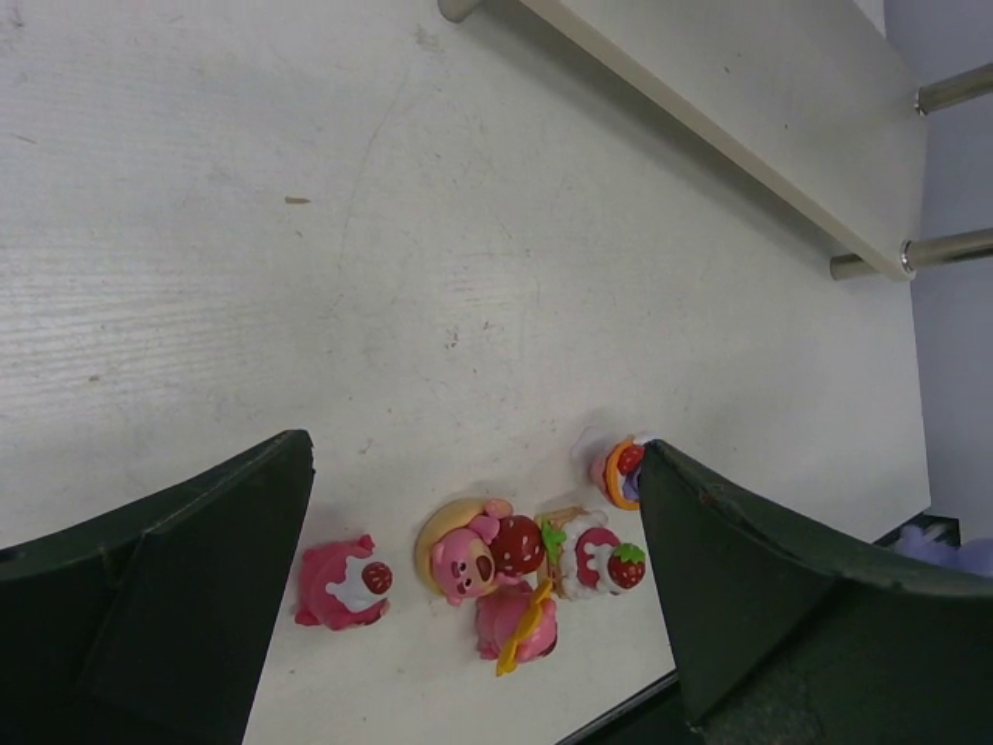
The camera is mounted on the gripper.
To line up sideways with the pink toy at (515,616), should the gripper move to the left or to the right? right
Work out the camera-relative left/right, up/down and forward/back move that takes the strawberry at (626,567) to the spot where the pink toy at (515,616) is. left 2.4 inches / down 0.9 inches / back 0.5 inches
